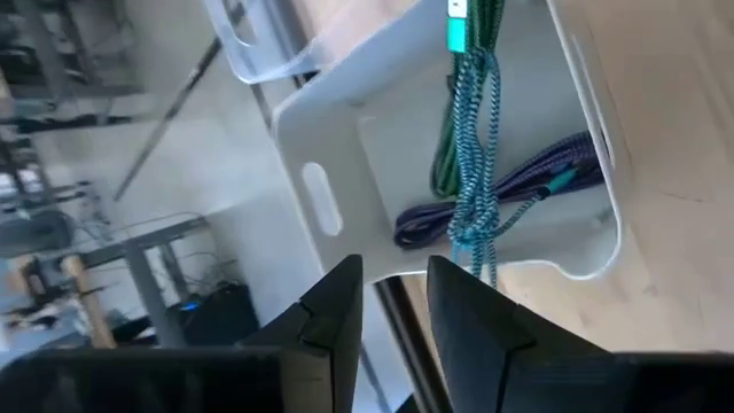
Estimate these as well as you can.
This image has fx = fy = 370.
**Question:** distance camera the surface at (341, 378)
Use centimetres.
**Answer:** It's about 6.2 cm away.

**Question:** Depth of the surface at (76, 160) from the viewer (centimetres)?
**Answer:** About 397.1 cm.

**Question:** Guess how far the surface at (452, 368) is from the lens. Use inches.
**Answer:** About 3.4 in from the camera.

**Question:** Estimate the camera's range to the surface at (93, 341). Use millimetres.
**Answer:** About 2317 mm from the camera.

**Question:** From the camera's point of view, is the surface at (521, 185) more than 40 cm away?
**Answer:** Nope.

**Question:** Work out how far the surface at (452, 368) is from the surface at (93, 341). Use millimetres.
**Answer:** 2948 mm or so.

